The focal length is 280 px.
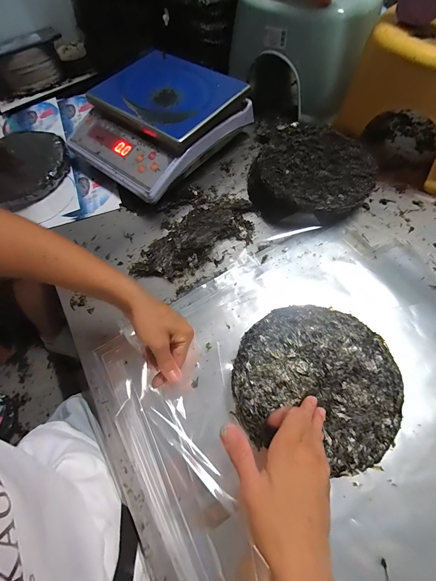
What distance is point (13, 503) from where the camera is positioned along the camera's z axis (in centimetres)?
21.1

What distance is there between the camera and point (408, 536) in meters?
0.310

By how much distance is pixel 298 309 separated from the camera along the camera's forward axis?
405 mm

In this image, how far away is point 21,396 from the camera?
1.023 meters

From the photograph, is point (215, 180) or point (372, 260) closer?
point (372, 260)

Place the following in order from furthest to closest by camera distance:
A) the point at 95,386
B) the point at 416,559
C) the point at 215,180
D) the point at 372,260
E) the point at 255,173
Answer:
the point at 215,180 → the point at 255,173 → the point at 372,260 → the point at 95,386 → the point at 416,559

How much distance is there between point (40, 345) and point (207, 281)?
95.4cm

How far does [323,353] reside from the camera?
380 mm

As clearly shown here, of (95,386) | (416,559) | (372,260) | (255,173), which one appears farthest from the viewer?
(255,173)

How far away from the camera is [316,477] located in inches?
9.87

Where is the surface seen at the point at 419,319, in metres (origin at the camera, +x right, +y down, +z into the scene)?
(0.303, 0.043, 0.424)

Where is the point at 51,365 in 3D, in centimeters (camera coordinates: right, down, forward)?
(-62.8, 28.4, 106.5)

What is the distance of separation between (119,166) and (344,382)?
1.784 ft

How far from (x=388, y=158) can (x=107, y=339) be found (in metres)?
0.656

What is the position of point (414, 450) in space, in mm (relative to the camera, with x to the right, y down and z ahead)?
(241, 196, 347)

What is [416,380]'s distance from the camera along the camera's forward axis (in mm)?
384

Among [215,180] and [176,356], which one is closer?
[176,356]

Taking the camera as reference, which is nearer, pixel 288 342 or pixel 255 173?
pixel 288 342

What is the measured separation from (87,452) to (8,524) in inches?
8.15

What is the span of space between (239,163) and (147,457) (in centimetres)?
56.6

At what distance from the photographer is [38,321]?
860 mm

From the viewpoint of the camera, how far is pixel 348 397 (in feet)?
1.172

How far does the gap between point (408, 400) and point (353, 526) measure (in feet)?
0.545
